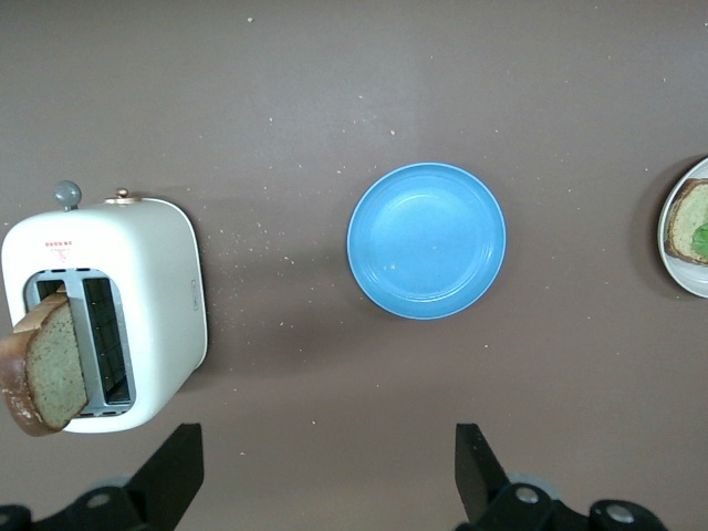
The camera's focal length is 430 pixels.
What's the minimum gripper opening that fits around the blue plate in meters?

0.198m

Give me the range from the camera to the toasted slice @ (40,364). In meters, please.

0.350m

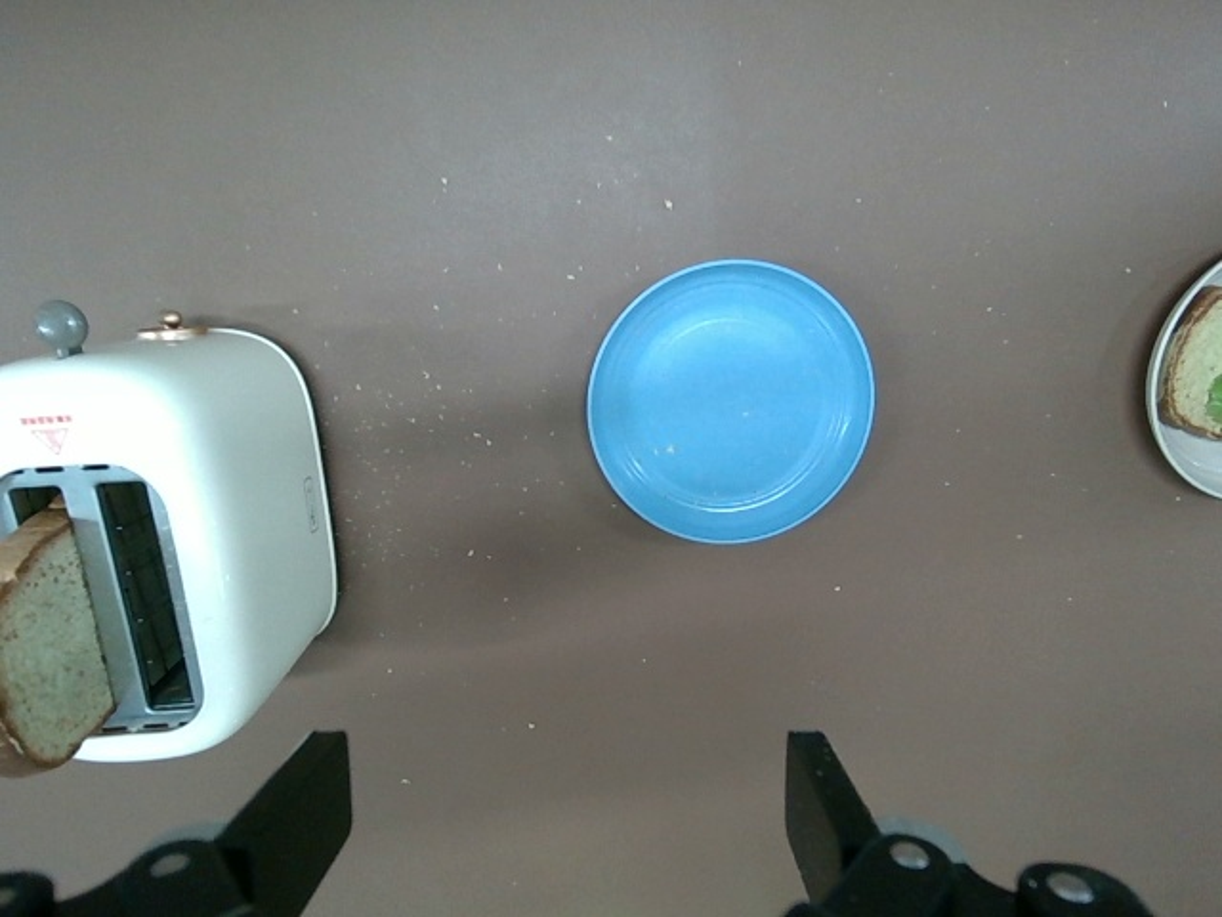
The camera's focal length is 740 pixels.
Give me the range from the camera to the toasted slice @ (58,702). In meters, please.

0.350m

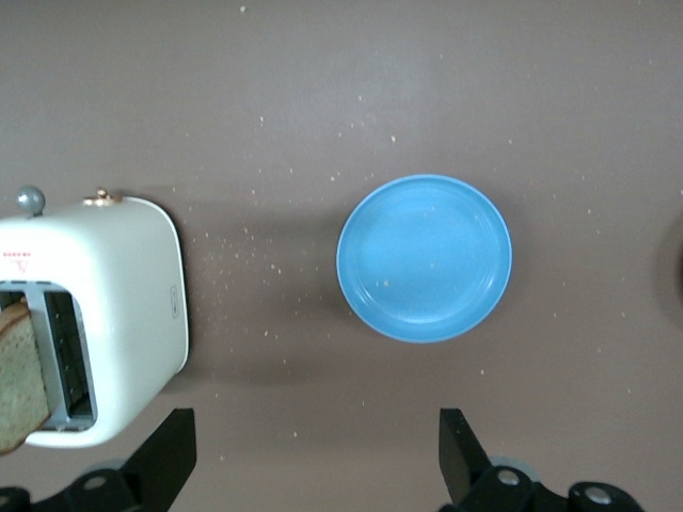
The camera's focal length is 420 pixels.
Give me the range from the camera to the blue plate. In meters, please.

0.485m

